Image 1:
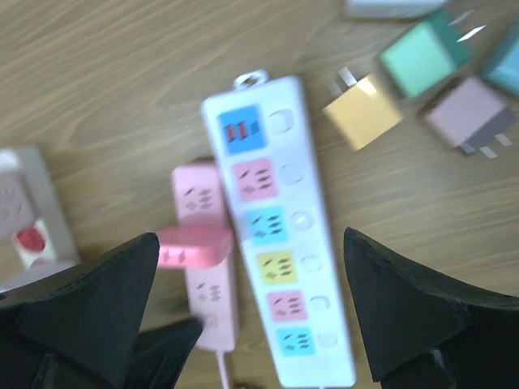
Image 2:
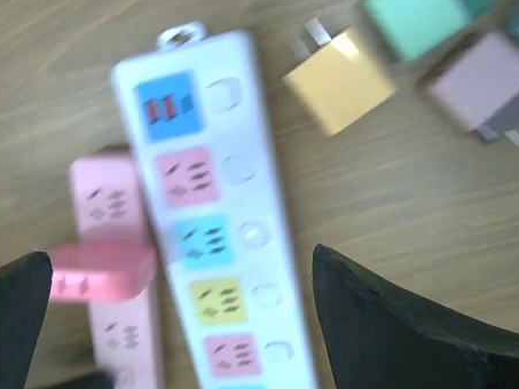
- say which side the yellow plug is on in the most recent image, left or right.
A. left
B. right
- B
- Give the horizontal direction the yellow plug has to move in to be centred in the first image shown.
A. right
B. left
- B
